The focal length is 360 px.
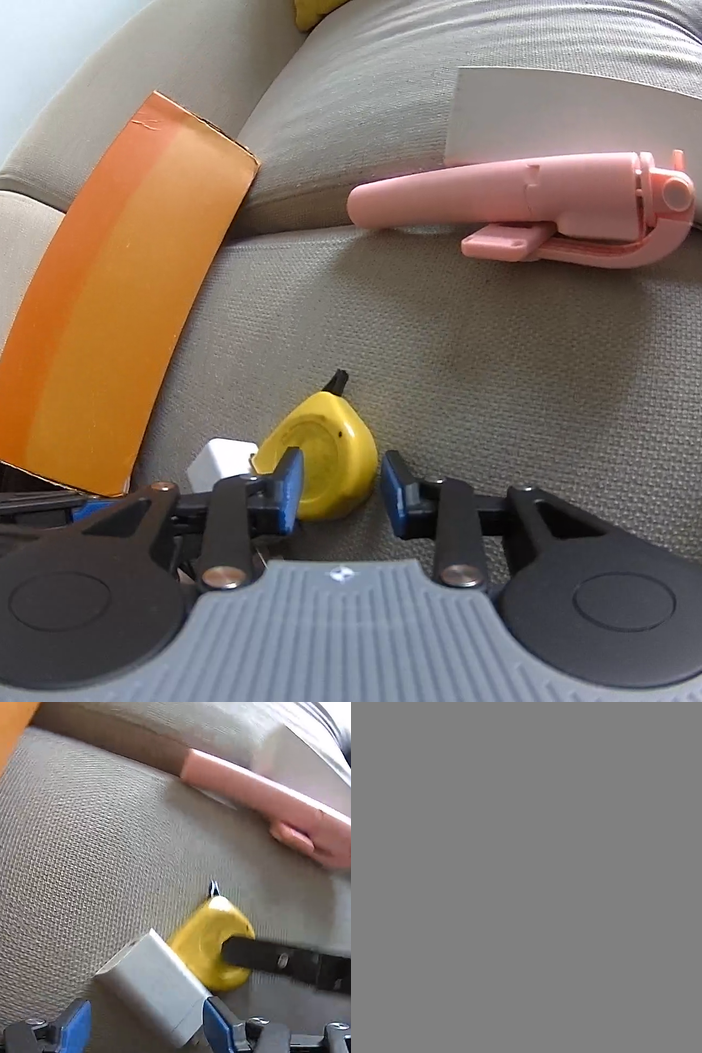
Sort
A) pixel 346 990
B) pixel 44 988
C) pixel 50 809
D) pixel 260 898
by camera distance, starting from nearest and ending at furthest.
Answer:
pixel 346 990, pixel 44 988, pixel 50 809, pixel 260 898

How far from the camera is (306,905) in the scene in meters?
0.287

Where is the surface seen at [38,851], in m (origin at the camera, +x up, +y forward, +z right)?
(0.016, 0.206, -0.080)

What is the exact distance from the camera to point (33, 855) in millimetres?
203

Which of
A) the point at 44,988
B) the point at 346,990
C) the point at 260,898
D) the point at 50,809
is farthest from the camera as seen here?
the point at 260,898

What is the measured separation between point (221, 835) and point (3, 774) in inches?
6.40

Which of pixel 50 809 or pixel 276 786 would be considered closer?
pixel 50 809

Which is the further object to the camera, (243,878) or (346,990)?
(243,878)

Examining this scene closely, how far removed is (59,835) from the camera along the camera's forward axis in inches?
8.49

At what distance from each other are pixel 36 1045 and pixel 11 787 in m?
0.182

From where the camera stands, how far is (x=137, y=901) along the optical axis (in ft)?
0.723

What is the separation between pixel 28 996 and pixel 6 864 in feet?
0.249

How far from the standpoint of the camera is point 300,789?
31.2 cm

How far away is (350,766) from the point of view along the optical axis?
458mm

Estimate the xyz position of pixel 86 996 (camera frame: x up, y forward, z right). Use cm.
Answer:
(-6.2, 18.2, -4.7)

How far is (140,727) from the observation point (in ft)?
0.970

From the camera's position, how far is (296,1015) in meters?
0.237

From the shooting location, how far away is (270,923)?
261 millimetres

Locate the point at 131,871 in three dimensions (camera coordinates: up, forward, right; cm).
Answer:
(0.4, 22.8, -2.7)

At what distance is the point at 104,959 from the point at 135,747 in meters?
0.185

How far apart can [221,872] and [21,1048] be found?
7.90 inches

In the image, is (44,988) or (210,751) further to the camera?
(210,751)

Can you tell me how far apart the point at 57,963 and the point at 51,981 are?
0.011 m
